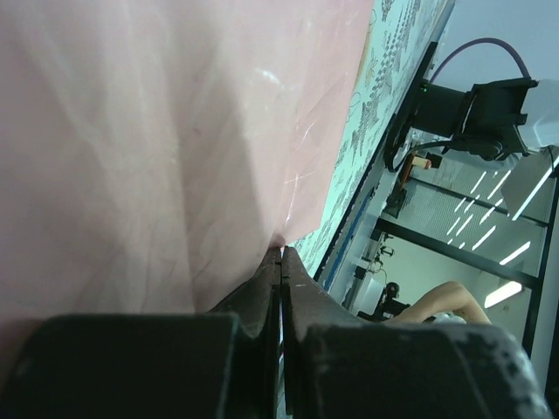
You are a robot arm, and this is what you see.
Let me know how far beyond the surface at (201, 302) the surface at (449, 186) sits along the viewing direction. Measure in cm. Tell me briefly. Close to 387.3 cm.
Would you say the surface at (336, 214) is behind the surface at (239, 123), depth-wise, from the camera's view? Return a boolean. true
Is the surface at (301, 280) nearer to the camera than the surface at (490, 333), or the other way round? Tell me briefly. The surface at (490, 333).
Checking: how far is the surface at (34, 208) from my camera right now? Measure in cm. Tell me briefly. About 4.6 cm.
